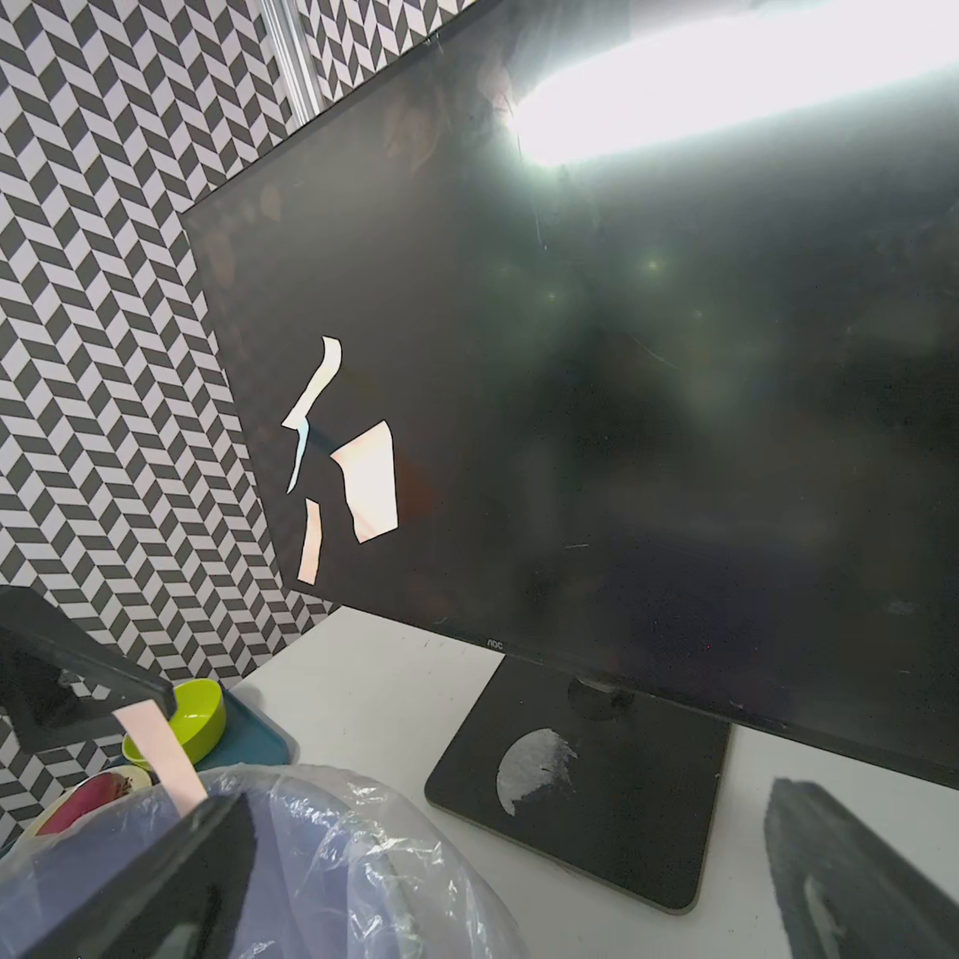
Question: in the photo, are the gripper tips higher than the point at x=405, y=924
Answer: Yes.

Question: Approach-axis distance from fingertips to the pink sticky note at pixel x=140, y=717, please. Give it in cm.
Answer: 8.2 cm forward.

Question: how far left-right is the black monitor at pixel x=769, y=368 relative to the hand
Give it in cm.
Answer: Probably 12.7 cm to the right.

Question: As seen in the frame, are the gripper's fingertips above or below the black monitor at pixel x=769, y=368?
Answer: In the frame, the gripper's fingertips are below the black monitor at pixel x=769, y=368.

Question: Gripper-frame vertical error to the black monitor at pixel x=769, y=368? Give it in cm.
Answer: In the end effector's frame, the vertical correction needed to align with the black monitor at pixel x=769, y=368 is 3.1 cm up.

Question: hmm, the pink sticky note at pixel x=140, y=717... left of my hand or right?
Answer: Left for the pink sticky note at pixel x=140, y=717.

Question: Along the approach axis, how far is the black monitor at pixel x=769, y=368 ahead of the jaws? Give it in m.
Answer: The black monitor at pixel x=769, y=368 is 0.163 m ahead.

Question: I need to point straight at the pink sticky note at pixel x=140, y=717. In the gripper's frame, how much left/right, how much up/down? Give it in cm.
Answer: Shift 12.3 cm to the left and 7.2 cm down.

